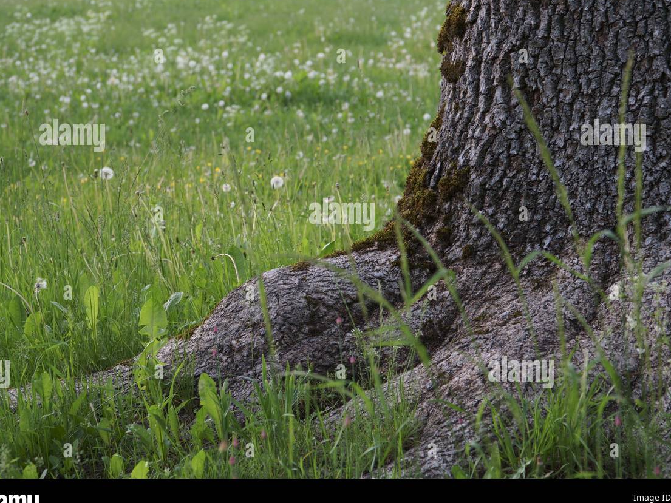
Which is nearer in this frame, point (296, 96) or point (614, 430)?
point (614, 430)

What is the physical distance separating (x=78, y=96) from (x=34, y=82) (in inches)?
39.1

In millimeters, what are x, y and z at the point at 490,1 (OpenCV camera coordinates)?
(592, -953, 2741)

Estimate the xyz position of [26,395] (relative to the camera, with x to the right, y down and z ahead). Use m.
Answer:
(-1.17, 0.54, 2.76)

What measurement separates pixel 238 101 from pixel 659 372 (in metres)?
7.38

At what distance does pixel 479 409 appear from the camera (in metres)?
2.32

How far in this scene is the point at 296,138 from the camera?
5618 millimetres

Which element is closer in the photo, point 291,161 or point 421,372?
point 421,372

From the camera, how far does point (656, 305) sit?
248 cm

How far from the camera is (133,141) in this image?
654 centimetres

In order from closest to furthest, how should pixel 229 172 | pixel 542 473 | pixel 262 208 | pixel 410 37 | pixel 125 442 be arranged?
pixel 542 473
pixel 125 442
pixel 262 208
pixel 229 172
pixel 410 37

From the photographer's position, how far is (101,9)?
16201 millimetres

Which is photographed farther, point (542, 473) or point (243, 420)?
point (243, 420)

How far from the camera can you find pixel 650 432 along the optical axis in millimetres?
2155

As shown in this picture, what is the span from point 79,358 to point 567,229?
208cm

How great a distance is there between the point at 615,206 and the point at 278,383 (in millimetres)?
1404

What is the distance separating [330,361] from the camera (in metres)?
2.83

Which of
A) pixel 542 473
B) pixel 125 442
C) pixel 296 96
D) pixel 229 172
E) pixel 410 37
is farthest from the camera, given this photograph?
pixel 410 37

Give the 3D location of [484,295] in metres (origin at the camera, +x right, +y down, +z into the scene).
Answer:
(0.58, 0.17, 2.83)

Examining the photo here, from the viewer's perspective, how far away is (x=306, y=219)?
175 inches

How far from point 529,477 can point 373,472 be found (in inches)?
18.9

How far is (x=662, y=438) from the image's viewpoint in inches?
86.3

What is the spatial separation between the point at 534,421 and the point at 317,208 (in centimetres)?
250
